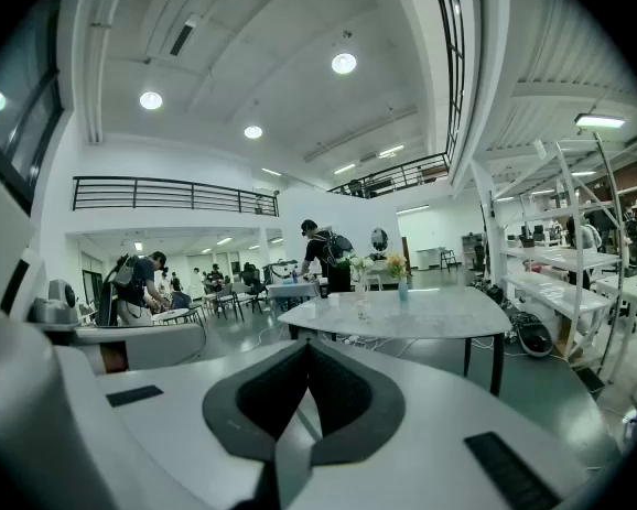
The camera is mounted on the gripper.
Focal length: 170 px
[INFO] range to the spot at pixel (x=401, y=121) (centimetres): 493.6
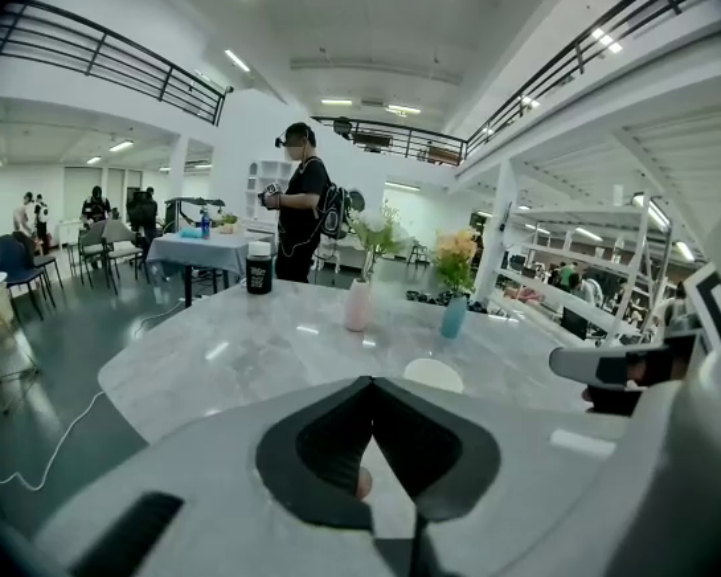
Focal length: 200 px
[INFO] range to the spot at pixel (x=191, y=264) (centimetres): 109.9
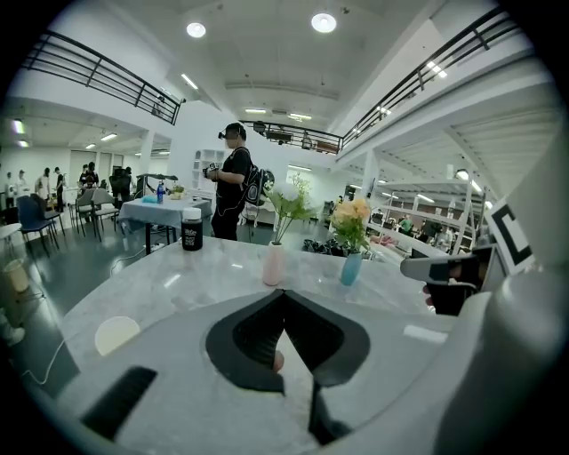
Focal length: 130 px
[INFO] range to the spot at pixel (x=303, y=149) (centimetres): 474.0
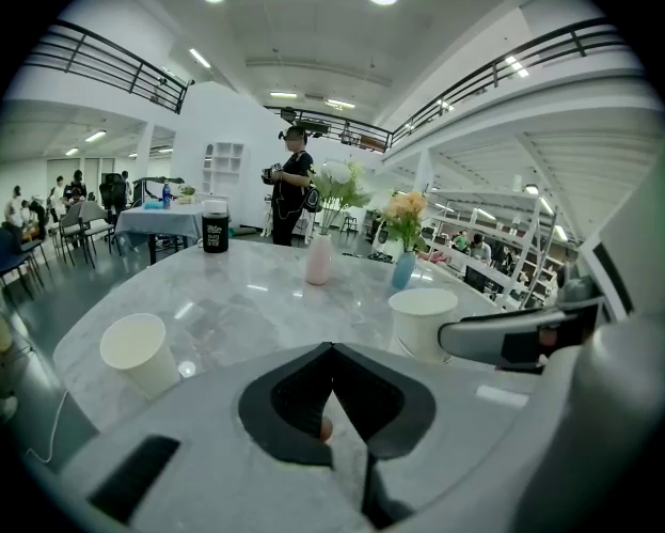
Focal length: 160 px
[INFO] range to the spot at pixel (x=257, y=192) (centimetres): 312.3
